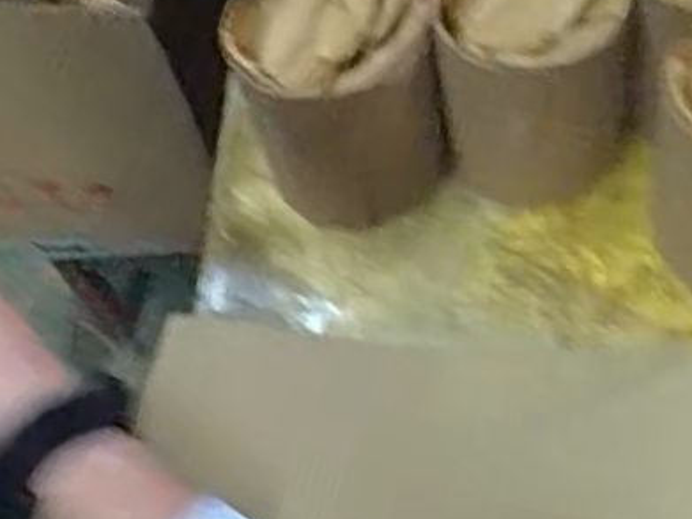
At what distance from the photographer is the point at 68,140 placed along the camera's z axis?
102.9 cm

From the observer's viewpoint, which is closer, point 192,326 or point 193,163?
point 192,326

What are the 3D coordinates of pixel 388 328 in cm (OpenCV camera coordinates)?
(2.4, 3.7, 54.4)

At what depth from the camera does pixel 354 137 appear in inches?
22.25

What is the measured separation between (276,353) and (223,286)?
64 millimetres

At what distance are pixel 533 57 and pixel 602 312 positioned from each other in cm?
14.1

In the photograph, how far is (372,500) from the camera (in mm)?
500

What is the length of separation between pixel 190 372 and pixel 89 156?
1.813 feet

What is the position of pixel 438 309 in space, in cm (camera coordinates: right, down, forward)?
(5.1, 2.7, 54.3)

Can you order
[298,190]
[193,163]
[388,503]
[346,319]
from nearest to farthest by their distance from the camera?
[388,503]
[346,319]
[298,190]
[193,163]

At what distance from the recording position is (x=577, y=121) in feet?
1.73

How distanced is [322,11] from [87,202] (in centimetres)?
56.3

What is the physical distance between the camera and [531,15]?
0.53 m

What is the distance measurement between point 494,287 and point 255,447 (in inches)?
5.89

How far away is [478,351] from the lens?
52.2 centimetres

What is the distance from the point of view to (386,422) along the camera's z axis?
1.661 ft

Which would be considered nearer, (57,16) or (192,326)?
(192,326)

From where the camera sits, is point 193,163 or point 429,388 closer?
point 429,388

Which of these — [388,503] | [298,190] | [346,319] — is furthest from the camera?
[298,190]

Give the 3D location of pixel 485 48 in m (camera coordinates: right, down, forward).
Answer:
(0.075, -0.113, 0.521)

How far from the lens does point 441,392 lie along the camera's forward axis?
50.4cm

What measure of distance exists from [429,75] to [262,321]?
15.9cm

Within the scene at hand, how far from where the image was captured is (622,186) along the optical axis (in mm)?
572
